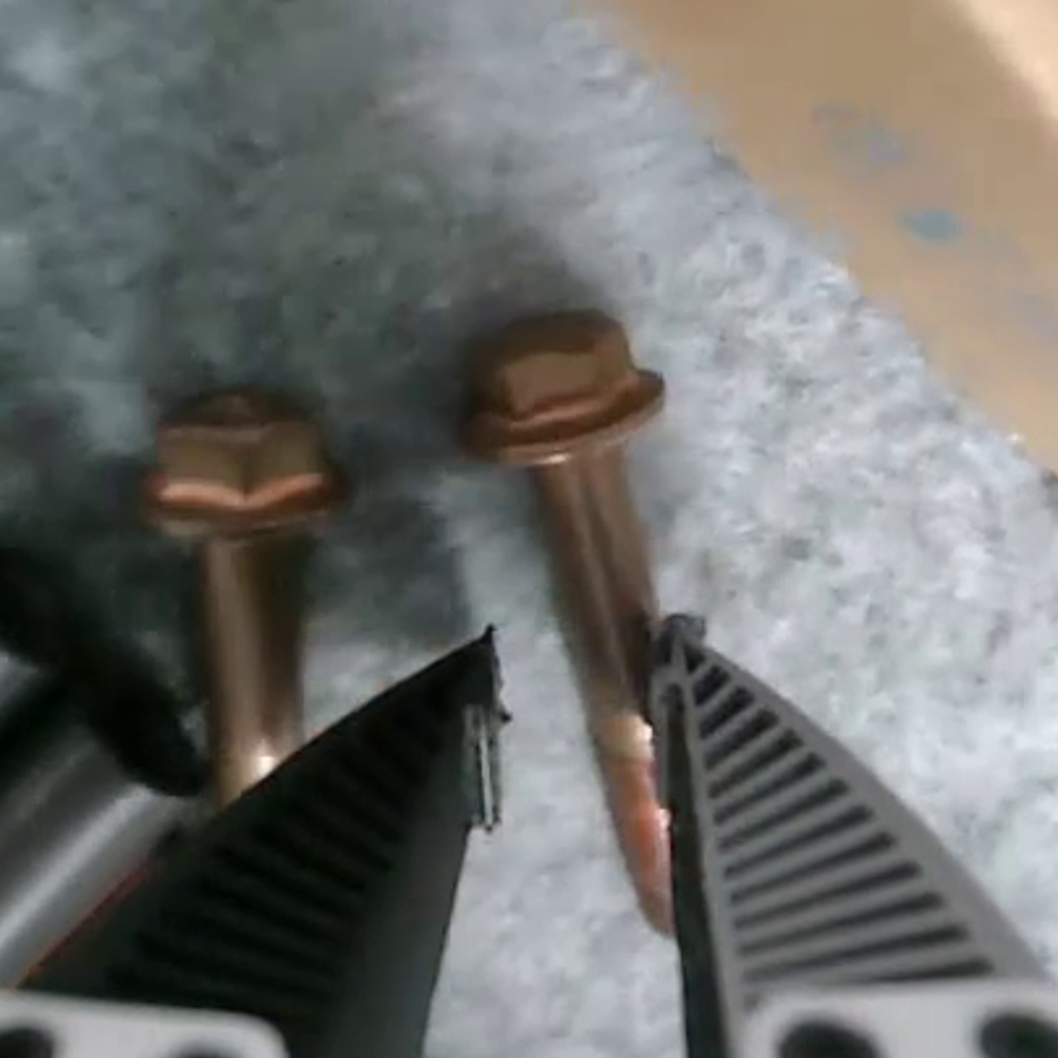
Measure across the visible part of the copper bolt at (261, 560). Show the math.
Actual size ~ 3.3 cm
Endpoints: (218, 392), (300, 712)
Apparent size = sqrt((300 - 218)**2 + (712 - 392)**2) = 330 px
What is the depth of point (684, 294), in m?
0.123
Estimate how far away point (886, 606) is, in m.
0.139
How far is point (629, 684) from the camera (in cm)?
12.5
